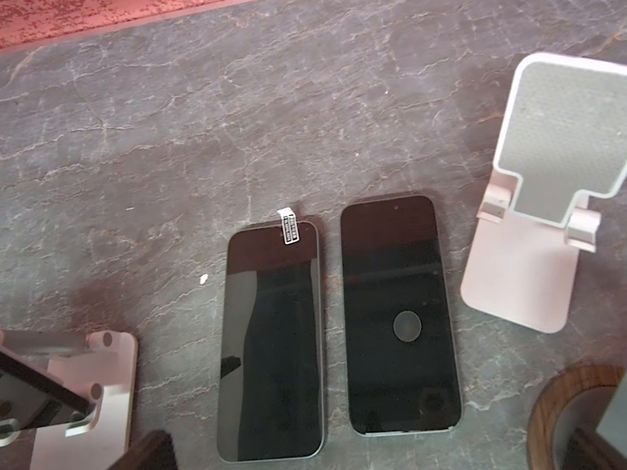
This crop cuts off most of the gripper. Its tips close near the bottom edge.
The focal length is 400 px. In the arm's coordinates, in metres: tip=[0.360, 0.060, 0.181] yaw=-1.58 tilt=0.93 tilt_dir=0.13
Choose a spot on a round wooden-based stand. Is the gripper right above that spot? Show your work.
Round wooden-based stand: pixel (551, 422)
Going straight down, the gripper lands at: (410, 442)
Error right in the picture ≈ 0.081 m
Error up in the picture ≈ 0.009 m
Picture right, in the arm's axes = (cos(yaw), sin(yaw)) = (cos(-1.58), sin(-1.58)) = (-0.009, -1.000)
Picture up, in the arm's axes = (-sin(yaw), cos(yaw)) = (1.000, -0.009)
Move = error right · picture right + error up · picture up = 0.081 · (-0.009, -1.000) + 0.009 · (1.000, -0.009) = (0.008, -0.081) m
Target = tip + move = (0.360, 0.060) + (0.008, -0.081) = (0.368, -0.021) m
Distance to move = √(0.008² + (-0.081)²) = 0.081 m
Lined up (within 0.02 m)? 0.081 ≥ 0.02, so no
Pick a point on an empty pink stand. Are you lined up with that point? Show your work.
Empty pink stand: pixel (541, 255)
Going straight down, the gripper lands at: (410, 442)
Error right in the picture ≈ 0.093 m
Error up in the picture ≈ 0.103 m
Picture right, in the arm's axes = (cos(yaw), sin(yaw)) = (cos(-1.58), sin(-1.58)) = (-0.009, -1.000)
Picture up, in the arm's axes = (-sin(yaw), cos(yaw)) = (1.000, -0.009)
Move = error right · picture right + error up · picture up = 0.093 · (-0.009, -1.000) + 0.103 · (1.000, -0.009) = (0.102, -0.094) m
Target = tip + move = (0.360, 0.060) + (0.102, -0.094) = (0.462, -0.034) m
Distance to move = √(0.102² + (-0.094)²) = 0.139 m
Lined up (within 0.02 m)? 0.139 ≥ 0.02, so no
